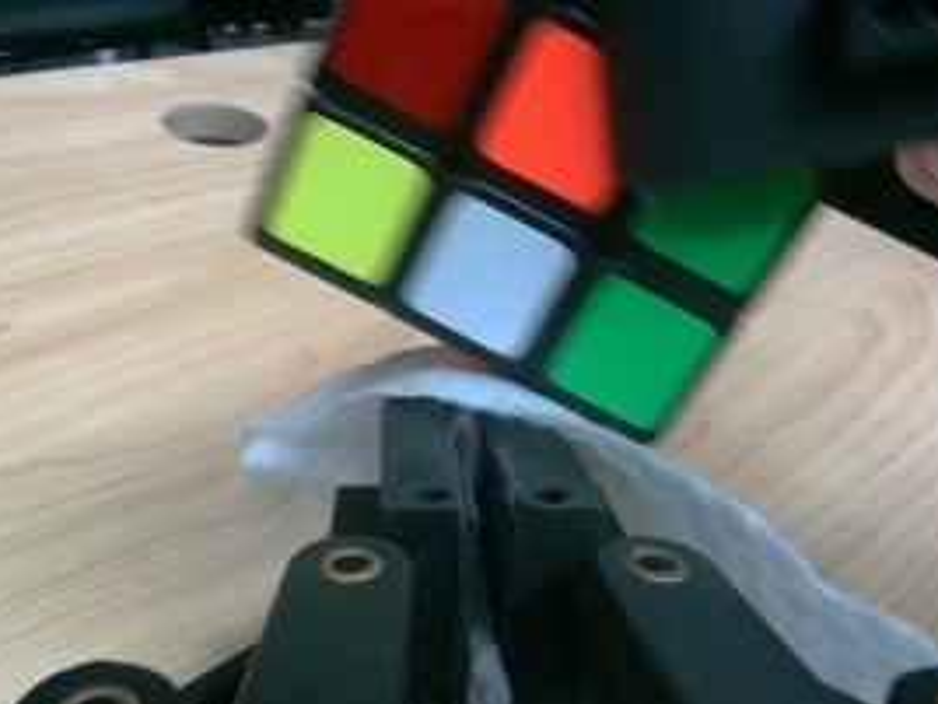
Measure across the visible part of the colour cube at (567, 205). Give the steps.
Real span ≈ 5.2 cm
Opposite edges: (318, 73), (745, 299)
Span in the image = √((745 - 318)² + (299 - 73)²) = 483 px
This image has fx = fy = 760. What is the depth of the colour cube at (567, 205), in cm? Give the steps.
Depth = focal length × real span / span in the image = 760 × 5.2 / 483 = 8.2 cm
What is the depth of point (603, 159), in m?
0.079
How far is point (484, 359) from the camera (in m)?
0.090
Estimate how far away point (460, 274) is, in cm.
8.6
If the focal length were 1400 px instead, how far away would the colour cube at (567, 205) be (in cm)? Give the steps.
Depth = focal length × real span / span in the image = 1400 × 5.2 / 483 = 15.1 cm
